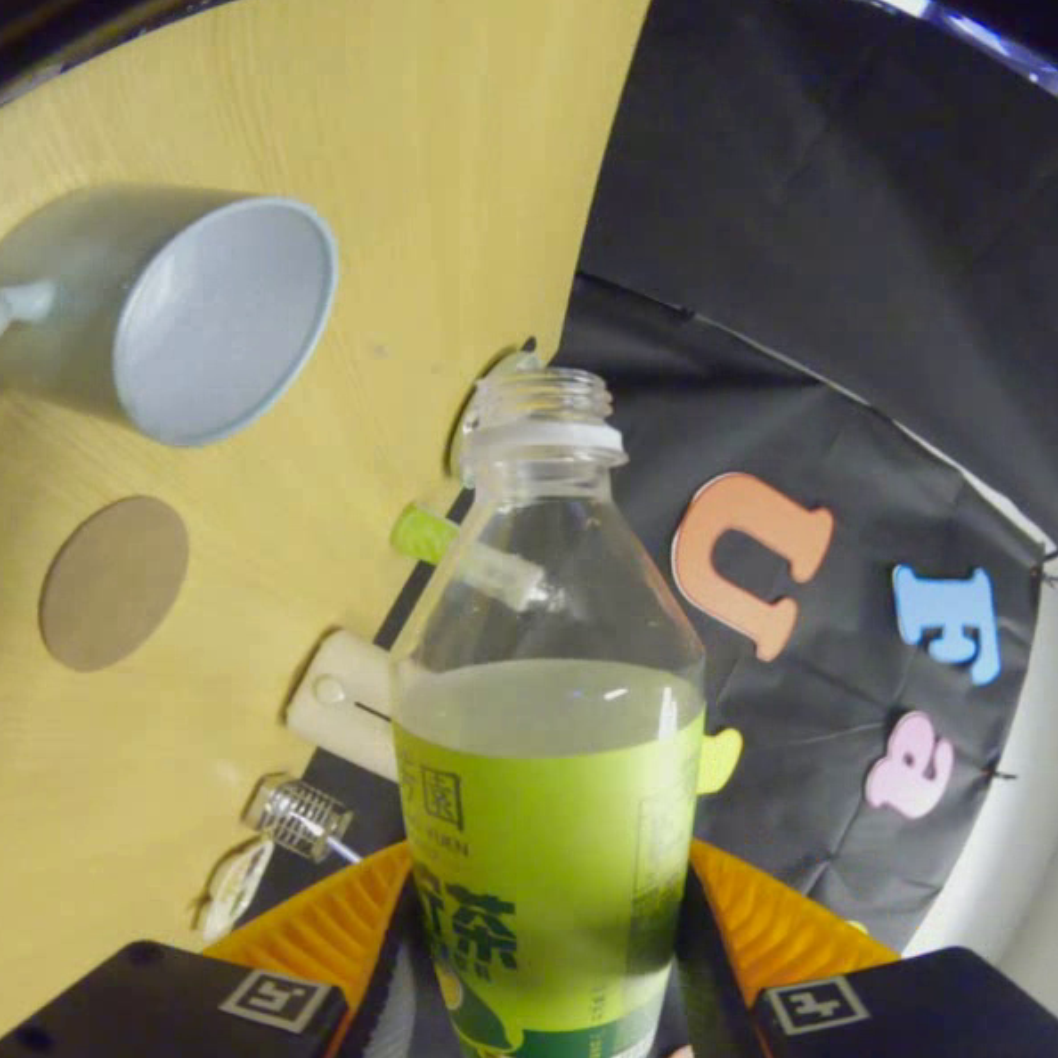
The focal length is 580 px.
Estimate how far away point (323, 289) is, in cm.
16.1
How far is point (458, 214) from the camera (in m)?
0.388
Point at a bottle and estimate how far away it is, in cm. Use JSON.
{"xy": [549, 652], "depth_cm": 9.2}
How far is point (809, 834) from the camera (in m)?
0.914
